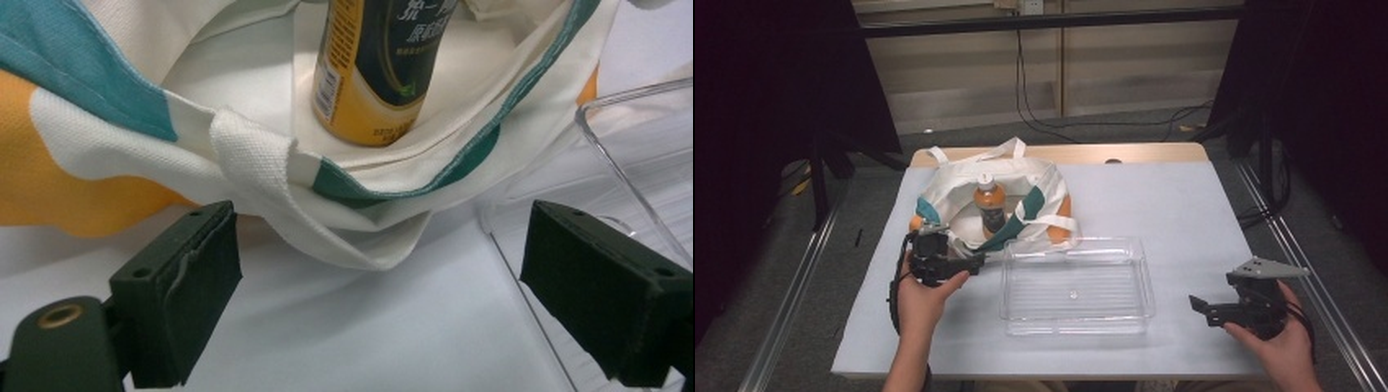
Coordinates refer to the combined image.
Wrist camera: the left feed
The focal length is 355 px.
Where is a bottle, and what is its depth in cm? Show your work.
Position in the image: (379, 69)
Opposite edges: (319, 55), (430, 77)
Size in the image = sqrt((430 - 319)^2 + (77 - 55)^2) = 113 px
Actual size: about 5.2 cm
Depth = focal length * actual size / size in the image = 355 * 5.2 / 113 = 16.3 cm
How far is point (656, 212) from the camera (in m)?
0.199
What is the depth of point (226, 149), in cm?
9.1
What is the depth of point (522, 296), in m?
0.167
